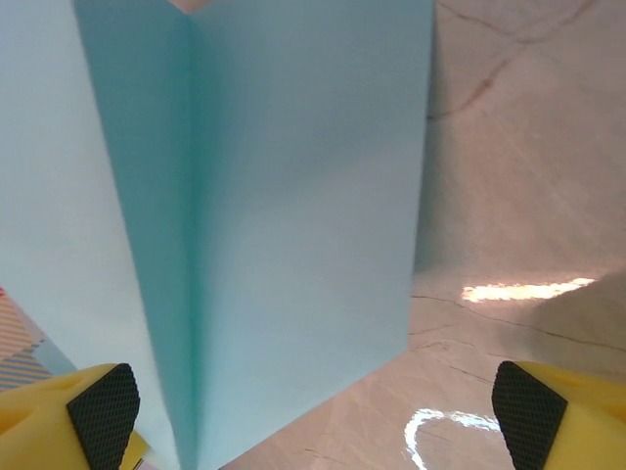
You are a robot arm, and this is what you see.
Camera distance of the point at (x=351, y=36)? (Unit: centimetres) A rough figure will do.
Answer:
~9 cm
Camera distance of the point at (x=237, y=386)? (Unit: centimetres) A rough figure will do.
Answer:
~15 cm
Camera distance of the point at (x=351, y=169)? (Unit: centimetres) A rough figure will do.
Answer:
~10 cm
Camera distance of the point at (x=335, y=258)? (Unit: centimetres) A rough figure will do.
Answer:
~12 cm
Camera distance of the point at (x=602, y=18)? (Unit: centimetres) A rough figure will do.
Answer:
~6 cm
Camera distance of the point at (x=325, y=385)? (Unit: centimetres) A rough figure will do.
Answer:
~14 cm
